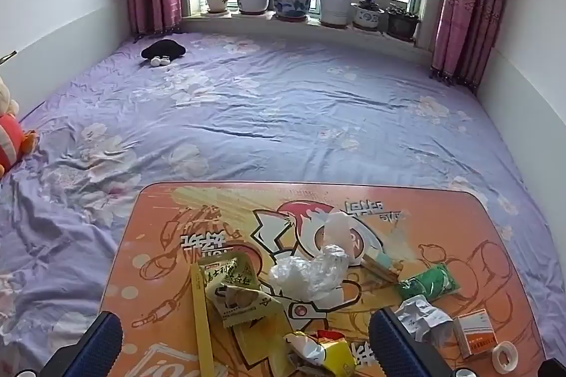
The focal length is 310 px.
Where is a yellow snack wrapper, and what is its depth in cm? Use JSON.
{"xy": [235, 290], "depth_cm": 28.3}
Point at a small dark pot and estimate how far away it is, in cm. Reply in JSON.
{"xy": [401, 27], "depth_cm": 126.3}
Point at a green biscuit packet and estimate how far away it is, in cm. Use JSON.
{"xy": [434, 282], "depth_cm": 31.2}
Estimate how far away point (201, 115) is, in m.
1.036
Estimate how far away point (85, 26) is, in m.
1.201
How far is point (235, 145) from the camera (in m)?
0.905
